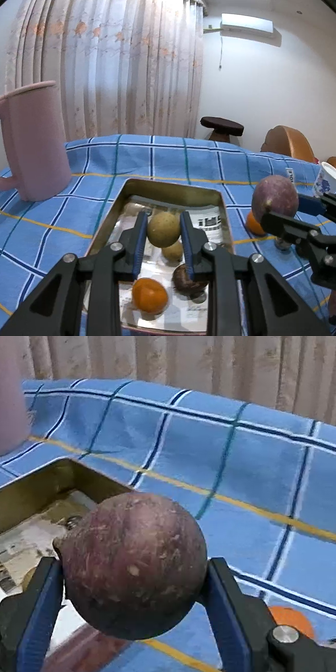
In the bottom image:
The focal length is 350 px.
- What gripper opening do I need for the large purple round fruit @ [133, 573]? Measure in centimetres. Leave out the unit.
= 4.7
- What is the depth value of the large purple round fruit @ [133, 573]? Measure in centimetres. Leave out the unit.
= 9.6
